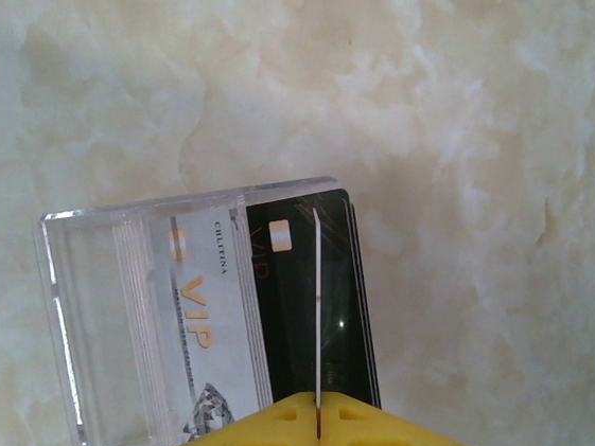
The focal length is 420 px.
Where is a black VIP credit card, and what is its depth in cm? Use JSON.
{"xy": [281, 225], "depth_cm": 14.7}
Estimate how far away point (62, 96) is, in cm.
17.8
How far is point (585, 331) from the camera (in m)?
0.253
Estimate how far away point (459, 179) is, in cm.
22.8
